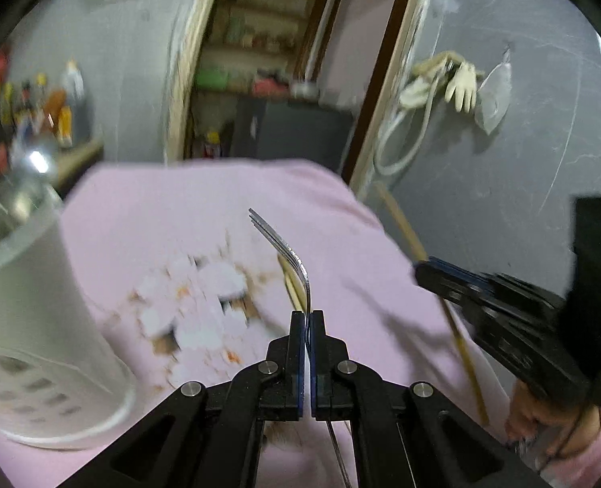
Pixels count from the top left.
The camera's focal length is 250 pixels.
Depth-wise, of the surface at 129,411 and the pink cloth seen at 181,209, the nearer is the surface at 129,411.
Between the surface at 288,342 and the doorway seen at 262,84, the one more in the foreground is the surface at 288,342.
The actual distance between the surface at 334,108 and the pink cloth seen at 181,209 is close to 1080 millimeters.
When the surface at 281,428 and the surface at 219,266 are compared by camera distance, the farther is the surface at 219,266.
